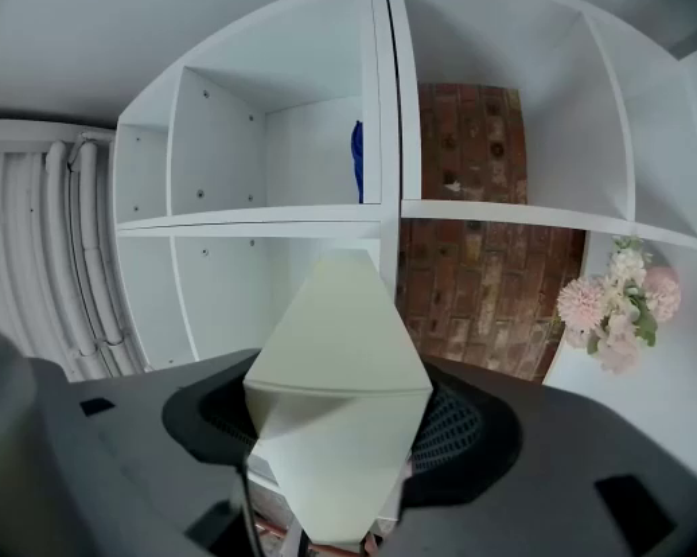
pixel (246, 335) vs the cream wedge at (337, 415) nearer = cream wedge at (337, 415)
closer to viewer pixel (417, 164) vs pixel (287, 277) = pixel (417, 164)
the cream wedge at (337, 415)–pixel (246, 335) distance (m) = 0.45
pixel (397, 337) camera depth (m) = 0.09
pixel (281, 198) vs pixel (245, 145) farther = pixel (281, 198)
